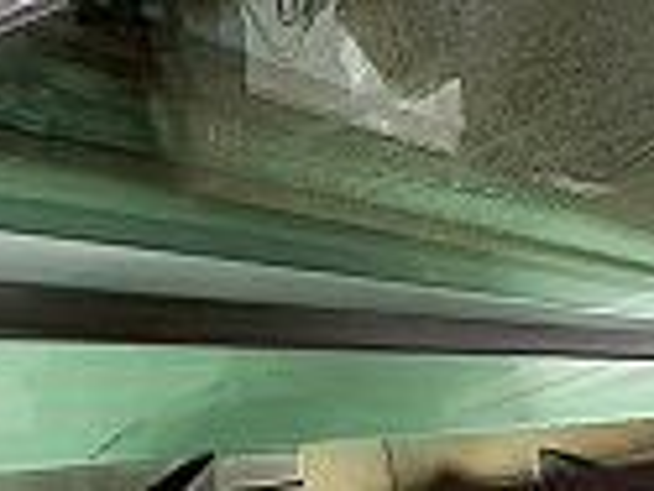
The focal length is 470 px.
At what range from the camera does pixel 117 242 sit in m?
0.148

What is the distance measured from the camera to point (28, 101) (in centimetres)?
12.8

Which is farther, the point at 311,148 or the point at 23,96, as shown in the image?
the point at 311,148

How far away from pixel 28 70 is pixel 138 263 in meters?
0.063

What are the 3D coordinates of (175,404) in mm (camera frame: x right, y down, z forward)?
(-52, 54, 159)

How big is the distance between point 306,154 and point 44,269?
0.312 feet

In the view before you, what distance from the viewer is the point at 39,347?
13.8 centimetres

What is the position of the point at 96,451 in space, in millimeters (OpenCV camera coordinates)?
(-74, 67, 150)

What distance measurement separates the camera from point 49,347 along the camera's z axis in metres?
0.139

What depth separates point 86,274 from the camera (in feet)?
0.486

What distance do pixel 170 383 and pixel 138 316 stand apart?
25mm

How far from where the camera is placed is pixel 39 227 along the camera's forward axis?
0.445 ft

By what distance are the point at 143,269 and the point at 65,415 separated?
0.168ft

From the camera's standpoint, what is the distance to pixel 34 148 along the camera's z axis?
13.8 cm

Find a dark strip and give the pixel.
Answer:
[269,316]

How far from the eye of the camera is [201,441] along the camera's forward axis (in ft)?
0.537

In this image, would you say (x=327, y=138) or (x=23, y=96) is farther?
(x=327, y=138)
